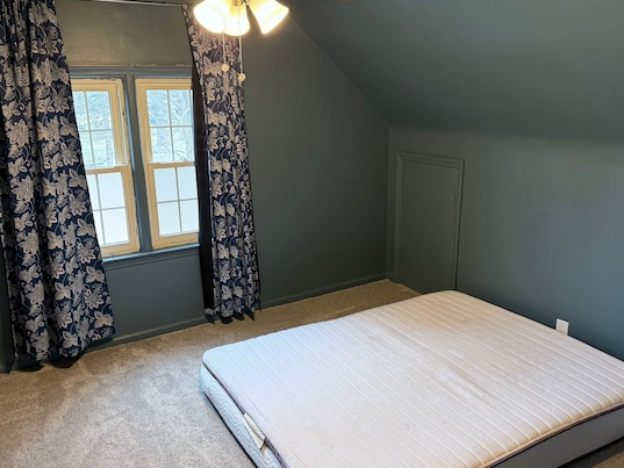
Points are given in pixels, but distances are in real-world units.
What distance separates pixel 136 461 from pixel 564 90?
2.90 m

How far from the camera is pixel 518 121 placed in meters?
3.29

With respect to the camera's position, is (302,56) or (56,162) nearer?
(56,162)

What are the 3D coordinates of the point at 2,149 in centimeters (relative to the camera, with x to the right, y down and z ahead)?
(-178, -49, 295)

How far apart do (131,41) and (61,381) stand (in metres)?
2.18

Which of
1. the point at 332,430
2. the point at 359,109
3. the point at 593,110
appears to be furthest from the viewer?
the point at 359,109

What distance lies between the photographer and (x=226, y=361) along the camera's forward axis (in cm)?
285

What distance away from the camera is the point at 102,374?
3238 millimetres

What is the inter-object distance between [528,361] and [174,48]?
2.89 m

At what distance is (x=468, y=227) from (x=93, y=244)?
2.65 metres

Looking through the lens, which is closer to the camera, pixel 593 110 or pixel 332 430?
pixel 332 430

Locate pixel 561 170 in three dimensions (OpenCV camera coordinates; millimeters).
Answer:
(1513, -387, 3197)

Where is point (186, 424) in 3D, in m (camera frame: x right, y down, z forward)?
(-0.67, 1.02, 2.76)

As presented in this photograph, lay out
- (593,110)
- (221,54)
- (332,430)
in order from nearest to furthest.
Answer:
(332,430)
(593,110)
(221,54)

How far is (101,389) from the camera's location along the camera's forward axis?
3.07 m

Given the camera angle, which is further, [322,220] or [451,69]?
[322,220]

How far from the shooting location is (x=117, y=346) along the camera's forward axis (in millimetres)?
3588

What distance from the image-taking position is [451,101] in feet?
11.7

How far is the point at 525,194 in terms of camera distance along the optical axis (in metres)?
3.44

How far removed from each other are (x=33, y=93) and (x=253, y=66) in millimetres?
1482

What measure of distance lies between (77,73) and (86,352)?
182 cm

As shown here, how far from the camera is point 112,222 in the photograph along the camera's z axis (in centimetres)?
357

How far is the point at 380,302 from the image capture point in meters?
4.33
